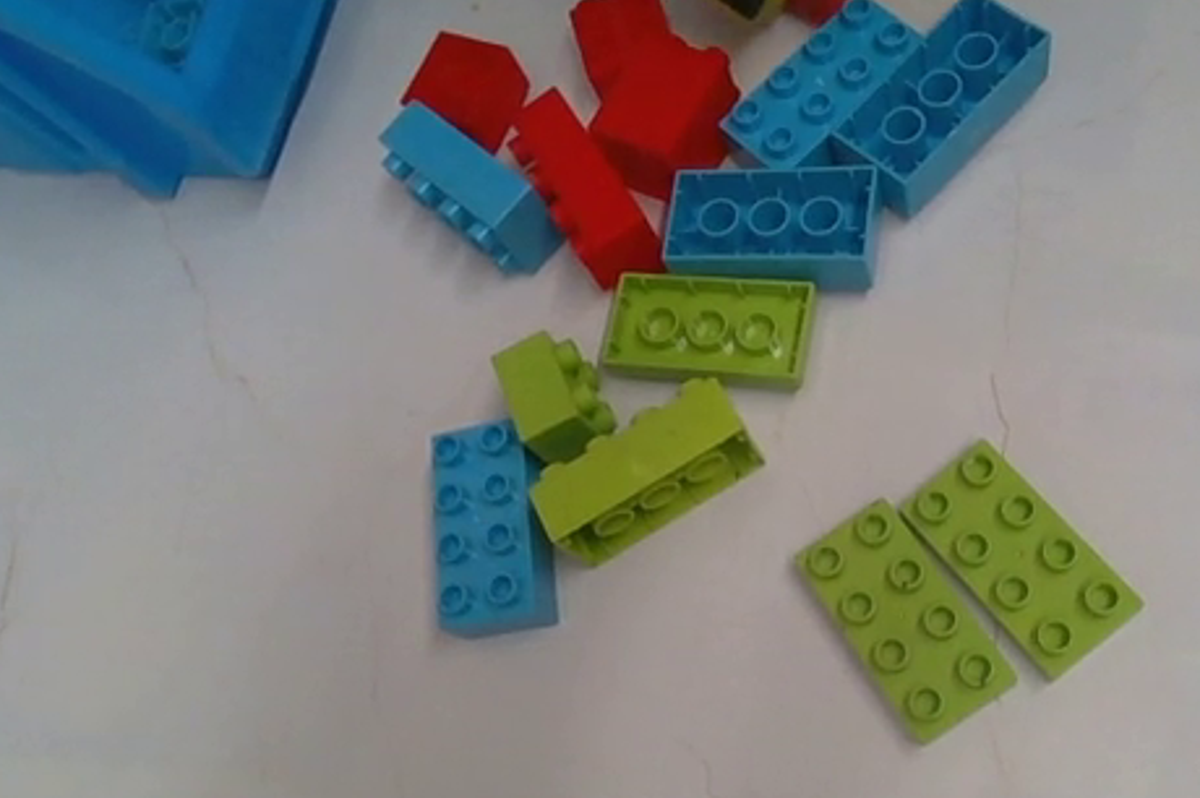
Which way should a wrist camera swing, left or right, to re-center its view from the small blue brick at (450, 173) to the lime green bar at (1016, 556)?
right

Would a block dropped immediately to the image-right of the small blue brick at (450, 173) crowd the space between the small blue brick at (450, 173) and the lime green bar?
yes

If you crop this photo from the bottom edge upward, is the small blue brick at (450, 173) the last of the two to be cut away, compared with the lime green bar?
yes

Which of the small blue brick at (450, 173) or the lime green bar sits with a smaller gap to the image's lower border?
the lime green bar

